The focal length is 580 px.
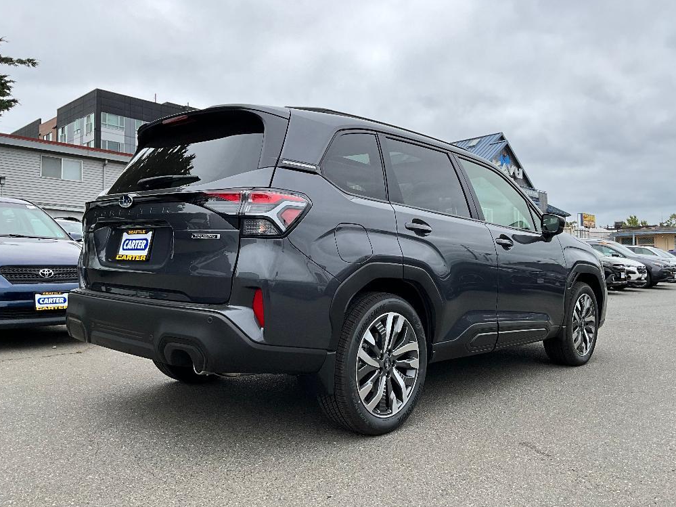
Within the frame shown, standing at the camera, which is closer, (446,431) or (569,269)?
(446,431)

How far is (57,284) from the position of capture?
5.78 meters

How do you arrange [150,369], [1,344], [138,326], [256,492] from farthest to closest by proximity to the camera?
[1,344]
[150,369]
[138,326]
[256,492]

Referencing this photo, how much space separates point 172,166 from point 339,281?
1175 mm

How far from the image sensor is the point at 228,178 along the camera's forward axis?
2914mm

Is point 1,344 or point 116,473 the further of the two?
point 1,344

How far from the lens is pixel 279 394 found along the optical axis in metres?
4.04

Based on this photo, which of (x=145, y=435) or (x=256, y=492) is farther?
(x=145, y=435)

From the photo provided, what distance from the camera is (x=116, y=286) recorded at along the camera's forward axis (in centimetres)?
327

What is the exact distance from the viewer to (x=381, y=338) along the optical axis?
10.7 ft

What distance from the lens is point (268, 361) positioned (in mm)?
2798

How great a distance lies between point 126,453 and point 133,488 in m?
0.45

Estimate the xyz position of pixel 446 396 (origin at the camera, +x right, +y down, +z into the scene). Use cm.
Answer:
(77, 102, 413)

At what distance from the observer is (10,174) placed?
22.5 meters

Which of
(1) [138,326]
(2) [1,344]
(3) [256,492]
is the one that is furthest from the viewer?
(2) [1,344]

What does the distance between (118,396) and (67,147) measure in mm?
22370

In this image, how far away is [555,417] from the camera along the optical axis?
3.67 meters

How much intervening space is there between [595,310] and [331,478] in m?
3.75

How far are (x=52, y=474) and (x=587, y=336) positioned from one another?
452 cm

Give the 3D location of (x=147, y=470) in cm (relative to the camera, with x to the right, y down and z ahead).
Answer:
(-90, 102, 272)

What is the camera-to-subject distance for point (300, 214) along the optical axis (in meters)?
2.87

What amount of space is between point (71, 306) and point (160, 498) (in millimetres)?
1558

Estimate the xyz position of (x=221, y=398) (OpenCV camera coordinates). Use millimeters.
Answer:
(-792, 985, 3943)
